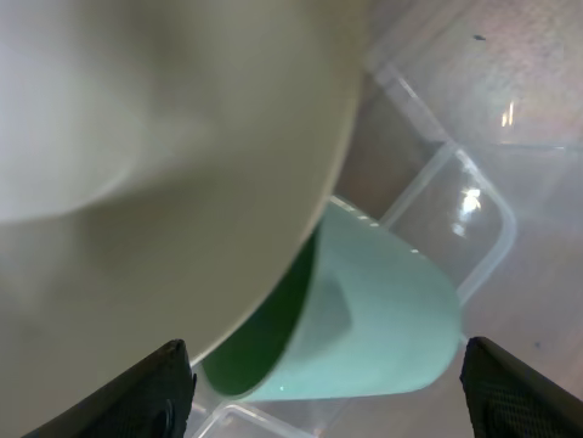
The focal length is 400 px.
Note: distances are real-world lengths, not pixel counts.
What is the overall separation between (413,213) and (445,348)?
0.250 feet

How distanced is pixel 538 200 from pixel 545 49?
0.083 meters

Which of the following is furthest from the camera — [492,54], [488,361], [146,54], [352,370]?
[492,54]

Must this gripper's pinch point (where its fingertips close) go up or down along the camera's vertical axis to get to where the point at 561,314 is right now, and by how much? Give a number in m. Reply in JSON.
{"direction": "down", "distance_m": 0.033}

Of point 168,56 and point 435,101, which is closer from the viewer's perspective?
point 168,56

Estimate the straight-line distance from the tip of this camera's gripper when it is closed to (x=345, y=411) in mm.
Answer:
159

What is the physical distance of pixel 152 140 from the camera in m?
0.155

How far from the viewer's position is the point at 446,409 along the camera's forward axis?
25.2 centimetres

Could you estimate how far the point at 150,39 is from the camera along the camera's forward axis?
14.7 centimetres

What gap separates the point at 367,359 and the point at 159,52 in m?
0.130

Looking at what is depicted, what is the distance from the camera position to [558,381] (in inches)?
10.89

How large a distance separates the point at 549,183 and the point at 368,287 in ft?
0.546

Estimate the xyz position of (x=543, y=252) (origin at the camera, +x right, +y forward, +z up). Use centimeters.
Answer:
(15.9, 23.4, -2.1)

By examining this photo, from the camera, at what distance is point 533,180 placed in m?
0.215

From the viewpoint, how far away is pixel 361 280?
120 mm

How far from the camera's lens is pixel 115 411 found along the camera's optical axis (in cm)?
6.7

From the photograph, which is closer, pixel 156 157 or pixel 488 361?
pixel 488 361

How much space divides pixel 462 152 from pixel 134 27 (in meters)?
0.157

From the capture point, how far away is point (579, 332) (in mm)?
267

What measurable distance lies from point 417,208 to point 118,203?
0.452 feet

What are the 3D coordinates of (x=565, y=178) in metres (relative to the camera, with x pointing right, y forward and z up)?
(0.165, 0.220, 0.025)

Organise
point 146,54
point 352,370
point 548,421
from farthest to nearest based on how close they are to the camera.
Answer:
point 146,54
point 352,370
point 548,421

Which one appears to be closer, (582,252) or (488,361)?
(488,361)

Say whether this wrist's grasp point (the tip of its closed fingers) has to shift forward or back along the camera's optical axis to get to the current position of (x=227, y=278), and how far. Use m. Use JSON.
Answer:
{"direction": "forward", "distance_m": 0.021}

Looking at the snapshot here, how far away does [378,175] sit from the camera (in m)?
0.190

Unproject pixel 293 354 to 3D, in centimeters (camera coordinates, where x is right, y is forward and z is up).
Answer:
(0.1, 10.8, -3.7)

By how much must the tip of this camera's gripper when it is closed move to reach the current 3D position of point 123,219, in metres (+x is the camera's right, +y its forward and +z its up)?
(-0.071, 0.058, 0.034)
